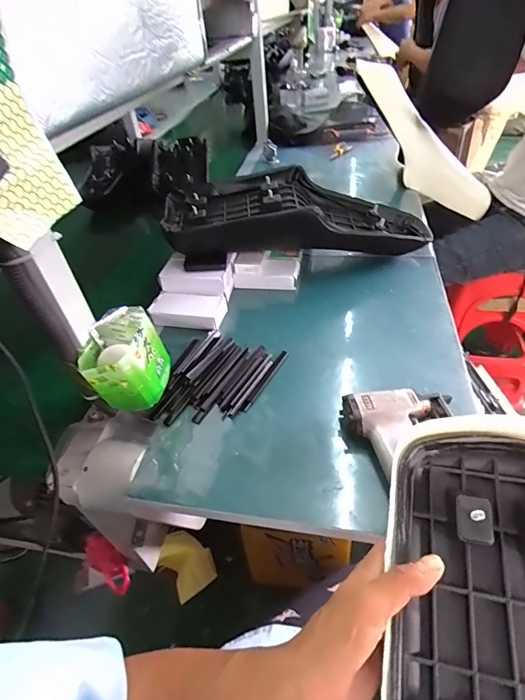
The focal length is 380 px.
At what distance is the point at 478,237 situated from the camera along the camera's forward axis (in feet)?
3.53

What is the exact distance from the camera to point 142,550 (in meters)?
0.66

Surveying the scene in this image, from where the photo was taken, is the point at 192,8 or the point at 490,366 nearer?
the point at 192,8

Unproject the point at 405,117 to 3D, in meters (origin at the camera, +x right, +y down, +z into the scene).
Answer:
(0.376, -0.612, 0.997)

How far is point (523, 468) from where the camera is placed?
0.995ft

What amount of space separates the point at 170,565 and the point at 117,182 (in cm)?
120.5

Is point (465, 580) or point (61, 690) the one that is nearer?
point (61, 690)

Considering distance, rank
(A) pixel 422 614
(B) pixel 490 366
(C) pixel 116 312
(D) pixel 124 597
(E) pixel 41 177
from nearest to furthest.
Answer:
(A) pixel 422 614
(E) pixel 41 177
(C) pixel 116 312
(D) pixel 124 597
(B) pixel 490 366

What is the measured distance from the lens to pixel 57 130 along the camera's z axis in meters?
0.42

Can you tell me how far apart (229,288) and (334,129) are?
116.1 cm

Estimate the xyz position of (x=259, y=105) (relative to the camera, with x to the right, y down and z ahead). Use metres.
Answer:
(-0.013, -1.003, 1.550)

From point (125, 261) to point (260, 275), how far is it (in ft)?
2.61

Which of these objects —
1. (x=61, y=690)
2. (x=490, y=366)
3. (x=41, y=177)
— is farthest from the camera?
(x=490, y=366)

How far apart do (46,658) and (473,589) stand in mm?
295

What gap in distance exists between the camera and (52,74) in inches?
16.20

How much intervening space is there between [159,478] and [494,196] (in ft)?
3.87

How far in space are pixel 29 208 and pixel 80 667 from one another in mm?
385

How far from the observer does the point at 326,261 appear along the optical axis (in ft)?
2.80

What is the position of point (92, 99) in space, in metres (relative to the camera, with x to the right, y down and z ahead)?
(-0.219, -0.322, 0.487)

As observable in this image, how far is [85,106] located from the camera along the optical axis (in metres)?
0.47

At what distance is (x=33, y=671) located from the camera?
0.23 meters

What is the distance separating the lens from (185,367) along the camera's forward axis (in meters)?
0.60
